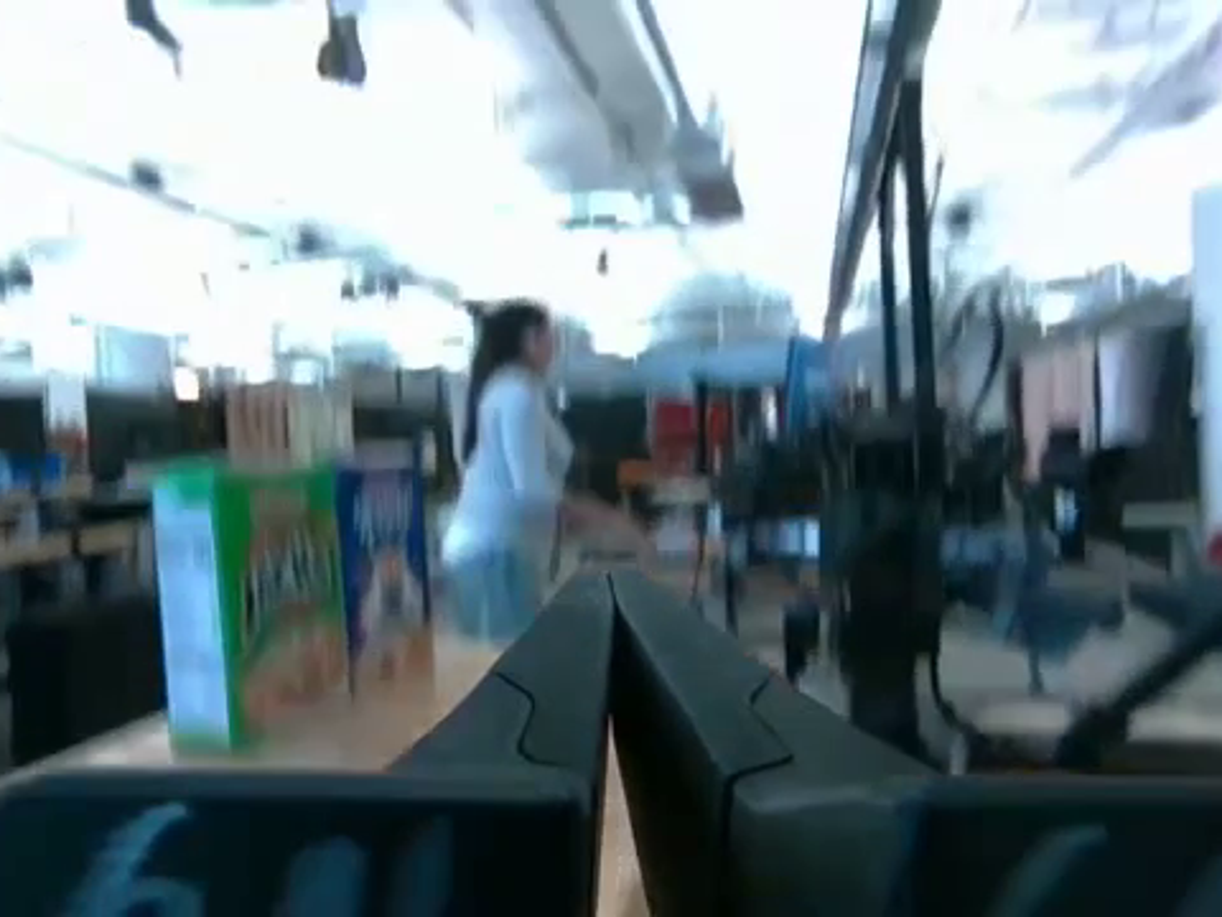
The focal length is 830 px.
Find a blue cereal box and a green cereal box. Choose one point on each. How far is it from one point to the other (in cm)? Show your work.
Blue cereal box: pixel (385, 589), depth ≈ 44.5 cm
Green cereal box: pixel (248, 551), depth ≈ 35.3 cm
Gap in the image plane ≈ 5.1 cm
Depth gap = 44.5 - 35.3 = 9.2 cm
Distance = √(gap in the image plane² + depth gap²) = √(5.1² + 9.2²) = 10.5 cm
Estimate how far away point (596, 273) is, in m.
4.11
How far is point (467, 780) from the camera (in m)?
0.04
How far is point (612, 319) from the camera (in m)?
4.14
